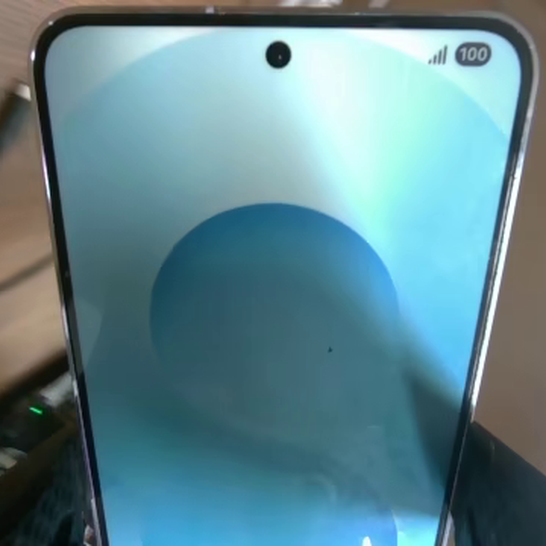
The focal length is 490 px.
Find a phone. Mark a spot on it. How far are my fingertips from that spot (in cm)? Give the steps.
Where the fingertips would meet: pixel (266, 448), depth ≈ 9.5 cm
Phone: pixel (285, 146), depth ≈ 7.3 cm
Forward = object depth − fingertip depth = 7.3 − 9.5 = -2.2 cm
Right of the fingertips ≈ 0.3 cm
Down from the fingertips ≈ -5.3 cm
Total distance = √(forward² + right² + down²) = √((-2.2)² + 0.3² + (-5.3)²) = 5.7 cm
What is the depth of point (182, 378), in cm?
8.7
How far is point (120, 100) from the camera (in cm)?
7.1
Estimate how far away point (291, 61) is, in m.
0.069
